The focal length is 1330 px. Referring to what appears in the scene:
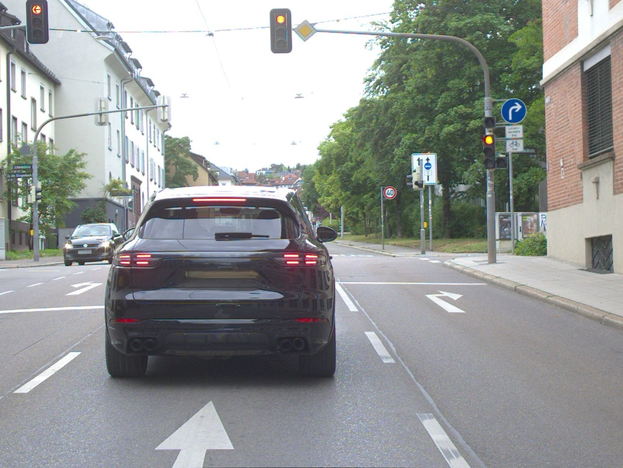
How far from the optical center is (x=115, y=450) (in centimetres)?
832

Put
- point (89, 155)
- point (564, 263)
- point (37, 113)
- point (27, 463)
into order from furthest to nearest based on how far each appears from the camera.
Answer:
1. point (37, 113)
2. point (89, 155)
3. point (564, 263)
4. point (27, 463)

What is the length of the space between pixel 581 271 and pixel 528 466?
1990 cm

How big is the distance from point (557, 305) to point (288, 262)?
35.3 feet

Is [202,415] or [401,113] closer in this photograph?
[202,415]

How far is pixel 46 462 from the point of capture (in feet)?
26.0

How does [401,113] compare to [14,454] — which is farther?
[401,113]

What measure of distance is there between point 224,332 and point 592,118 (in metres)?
19.3

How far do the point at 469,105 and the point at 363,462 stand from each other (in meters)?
50.4

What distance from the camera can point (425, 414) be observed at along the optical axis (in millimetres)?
9873

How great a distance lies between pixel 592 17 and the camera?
28.0 meters

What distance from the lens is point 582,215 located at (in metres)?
29.4

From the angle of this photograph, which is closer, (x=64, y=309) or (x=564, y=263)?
(x=64, y=309)

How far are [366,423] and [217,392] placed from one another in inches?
72.4

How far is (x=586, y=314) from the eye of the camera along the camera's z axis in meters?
18.9

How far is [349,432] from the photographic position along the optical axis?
9.09 metres

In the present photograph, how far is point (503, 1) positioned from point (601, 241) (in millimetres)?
28334

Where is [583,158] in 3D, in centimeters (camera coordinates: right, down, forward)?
(597, -165, 2936)

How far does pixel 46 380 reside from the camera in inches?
455

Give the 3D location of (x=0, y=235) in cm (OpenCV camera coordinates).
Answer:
(-1187, 5, 5080)

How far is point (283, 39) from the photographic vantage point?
31.4 meters

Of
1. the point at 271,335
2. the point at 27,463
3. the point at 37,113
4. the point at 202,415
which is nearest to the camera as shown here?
the point at 27,463

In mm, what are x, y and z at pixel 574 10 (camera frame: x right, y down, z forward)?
(5909, -4970, 29976)
